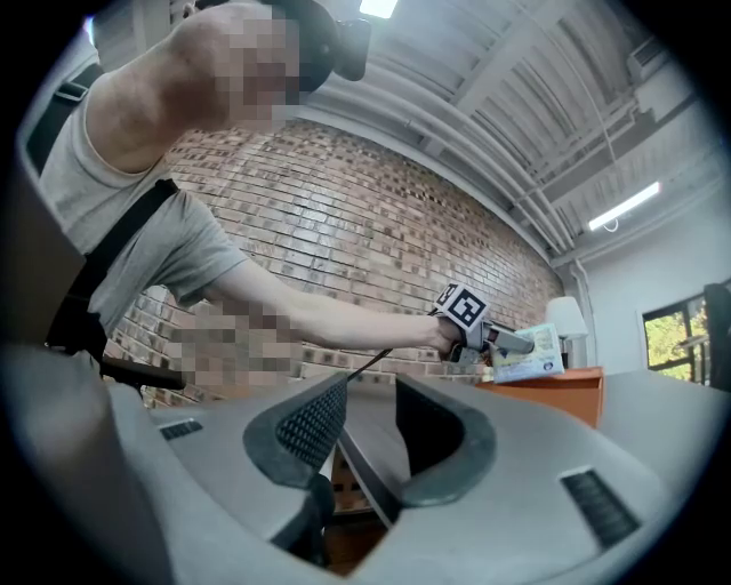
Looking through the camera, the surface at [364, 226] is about 82.8 cm away.
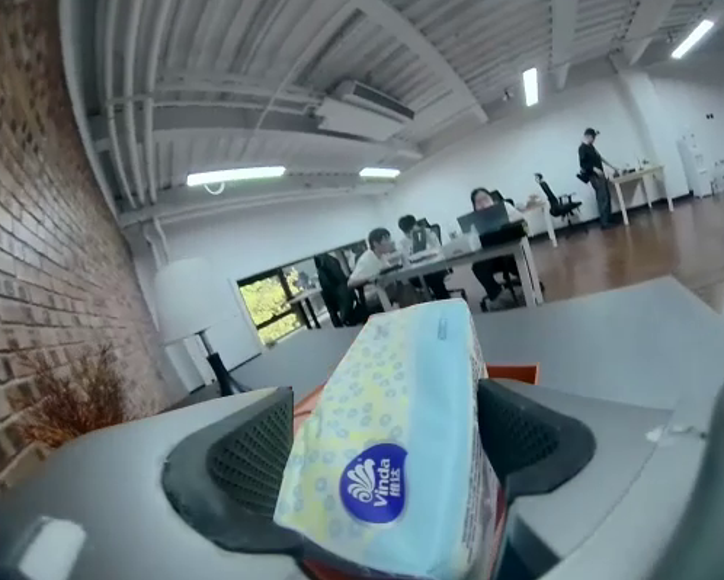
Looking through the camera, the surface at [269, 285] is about 379.8 cm away.
